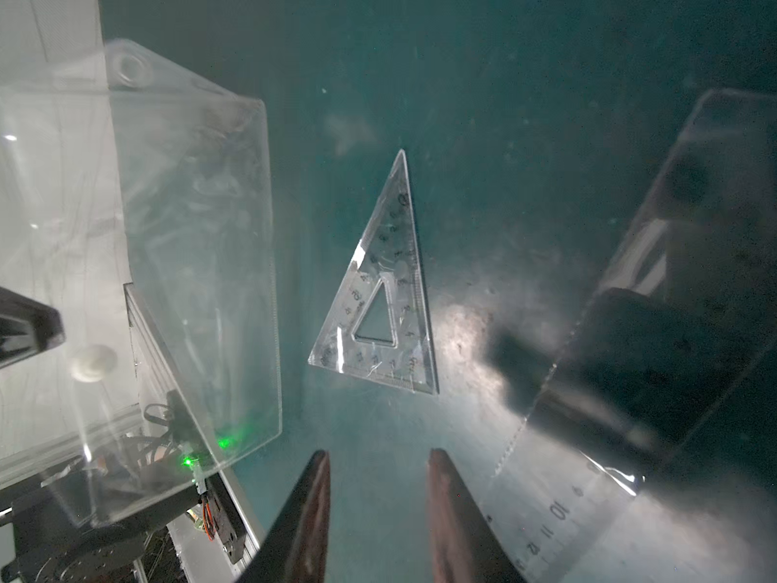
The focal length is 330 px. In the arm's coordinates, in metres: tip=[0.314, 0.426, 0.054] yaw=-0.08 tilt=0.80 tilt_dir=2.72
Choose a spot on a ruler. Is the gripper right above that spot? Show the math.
Ruler: at (393, 361)
Going straight down, the gripper lands at: (447, 411)
Error right in the image ≈ -0.026 m
Error up in the image ≈ 0.011 m
Image right, in the arm's axes = (cos(yaw), sin(yaw)) = (cos(-0.08), sin(-0.08)) = (0.997, -0.080)
Image up, in the arm's axes = (-sin(yaw), cos(yaw)) = (0.080, 0.997)
Move = error right × image right + error up × image up = -0.026 × (0.997, -0.080) + 0.011 × (0.080, 0.997) = (-0.025, 0.013) m
Target = tip + move = (0.314, 0.426) + (-0.025, 0.013) = (0.289, 0.439) m
Distance to move = √((-0.025)² + 0.013²) = 0.028 m
Lined up (within 0.02 m)? 0.028 ≥ 0.02, so no
